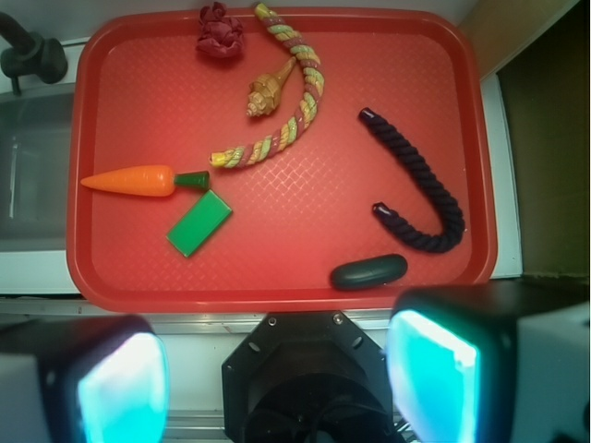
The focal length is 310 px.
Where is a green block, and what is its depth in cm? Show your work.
Pixel: (210, 212)
Endpoints: (176, 247), (221, 200)
Size in the image = √((221 - 176)² + (247 - 200)²) = 65 px
Physical size ≈ 6.0 cm
Depth = focal length · physical size / size in the image = 310 · 6.0 / 65 = 28.6 cm
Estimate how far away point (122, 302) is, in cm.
26.9
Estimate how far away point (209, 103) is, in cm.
29.7
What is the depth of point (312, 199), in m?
0.29
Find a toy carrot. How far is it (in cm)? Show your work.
Pixel: (152, 180)
Endpoints: (144, 166), (144, 195)
Size in the image = 195 - 166 = 29 px
Physical size ≈ 2.6 cm
Depth = focal length · physical size / size in the image = 310 · 2.6 / 29 = 27.8 cm
